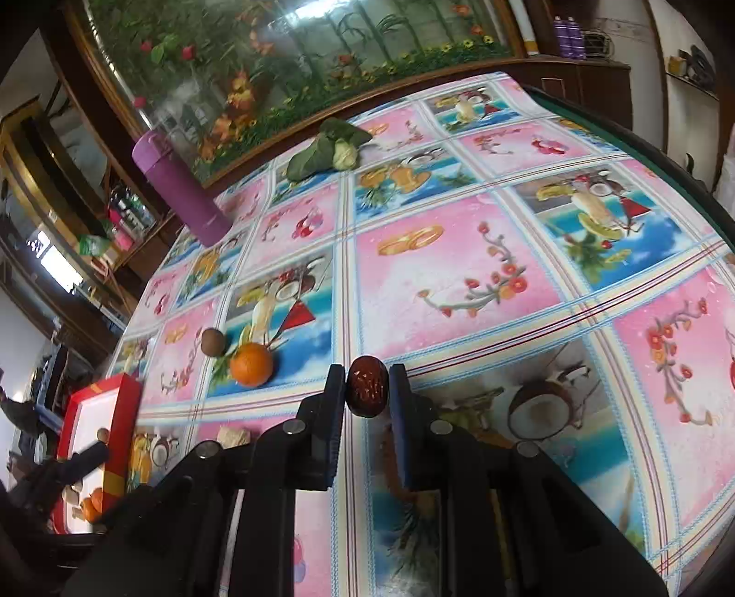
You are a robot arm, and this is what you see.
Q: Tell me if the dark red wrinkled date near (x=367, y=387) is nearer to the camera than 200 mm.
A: yes
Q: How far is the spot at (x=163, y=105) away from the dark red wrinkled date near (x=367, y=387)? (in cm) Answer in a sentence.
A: A string stretched from the spot at (x=163, y=105) to the dark red wrinkled date near (x=367, y=387) would measure 162.5 cm.
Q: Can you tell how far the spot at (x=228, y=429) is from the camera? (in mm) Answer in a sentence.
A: From where the picture was taken, the spot at (x=228, y=429) is about 147 mm away.
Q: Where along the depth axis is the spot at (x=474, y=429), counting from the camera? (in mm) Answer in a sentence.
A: The camera sees the spot at (x=474, y=429) at a depth of 116 mm.
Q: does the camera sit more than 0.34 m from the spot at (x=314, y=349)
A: no
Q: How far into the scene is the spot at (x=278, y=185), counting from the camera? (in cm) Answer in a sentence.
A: The spot at (x=278, y=185) lies at roughly 45.0 cm from the camera.
